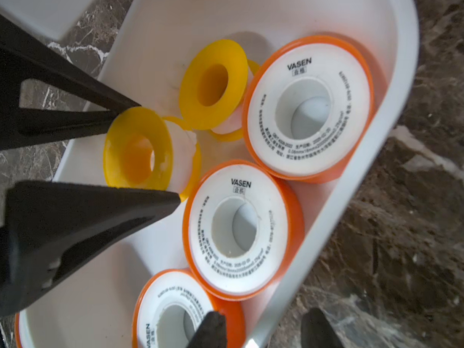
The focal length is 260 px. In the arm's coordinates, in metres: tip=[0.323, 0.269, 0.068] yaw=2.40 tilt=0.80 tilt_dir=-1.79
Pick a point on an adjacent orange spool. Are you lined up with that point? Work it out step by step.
Adjacent orange spool: at (167, 299)
Where the gripper would land if it went straight down: (265, 322)
Offset right in the picture ≈ -0.086 m
Offset up in the picture ≈ -0.008 m (measured parallel to the ground, though from here the point appears above the landing spot)
Picture right, in the arm's axes = (cos(yaw), sin(yaw)) = (cos(2.40), sin(2.40)) = (-0.737, 0.675)
Picture up, in the arm's axes = (-sin(yaw), cos(yaw)) = (-0.675, -0.737)
Move = offset right * picture right + offset up * picture up = -0.086 * (-0.737, 0.675) + (-0.008) * (-0.675, -0.737) = (0.069, -0.052) m
New position = tip + move = (0.323, 0.269) + (0.069, -0.052) = (0.392, 0.217) m
Length of the move = sqrt(0.069^2 + (-0.052)^2) = 0.086 m
Lined up (within 0.02 m)? 0.086 >= 0.02, so no
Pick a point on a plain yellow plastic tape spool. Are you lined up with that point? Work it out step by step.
Plain yellow plastic tape spool: at (215, 78)
Where the gripper would land if it went straight down: (265, 322)
Offset right in the picture ≈ -0.056 m
Offset up in the picture ≈ 0.126 m
Picture right, in the arm's axes = (cos(yaw), sin(yaw)) = (cos(2.40), sin(2.40)) = (-0.737, 0.675)
Picture up, in the arm's axes = (-sin(yaw), cos(yaw)) = (-0.675, -0.737)
Move = offset right * picture right + offset up * picture up = -0.056 * (-0.737, 0.675) + 0.126 * (-0.675, -0.737) = (-0.044, -0.131) m
New position = tip + move = (0.323, 0.269) + (-0.044, -0.131) = (0.279, 0.138) m
Length of the move = sqrt((-0.044)^2 + (-0.131)^2) = 0.138 m
Lined up (within 0.02 m)? 0.138 >= 0.02, so no
